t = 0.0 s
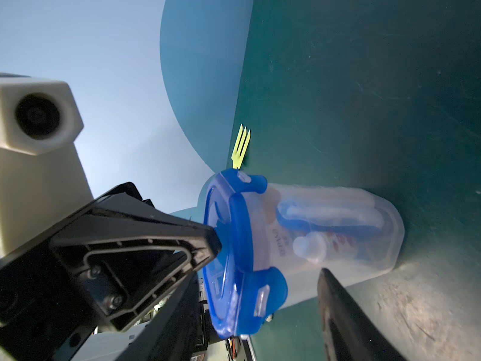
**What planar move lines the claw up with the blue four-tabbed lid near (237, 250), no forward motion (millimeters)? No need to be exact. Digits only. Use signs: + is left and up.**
(9, 8)

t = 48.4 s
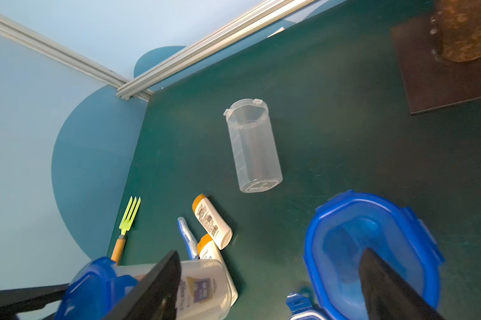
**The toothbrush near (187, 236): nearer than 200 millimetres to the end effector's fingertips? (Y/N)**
N

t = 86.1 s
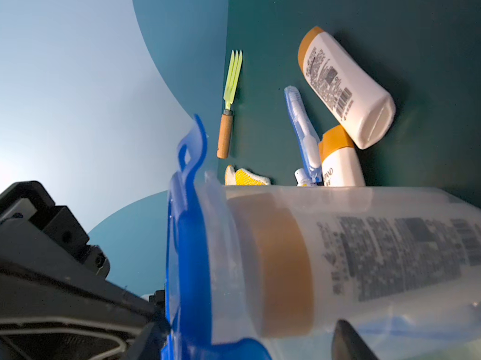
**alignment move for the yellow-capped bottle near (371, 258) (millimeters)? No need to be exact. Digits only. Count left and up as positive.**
(-49, 7)

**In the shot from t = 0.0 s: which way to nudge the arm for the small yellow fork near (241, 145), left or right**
left

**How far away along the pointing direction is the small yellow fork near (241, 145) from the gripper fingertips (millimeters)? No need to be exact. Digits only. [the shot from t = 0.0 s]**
406

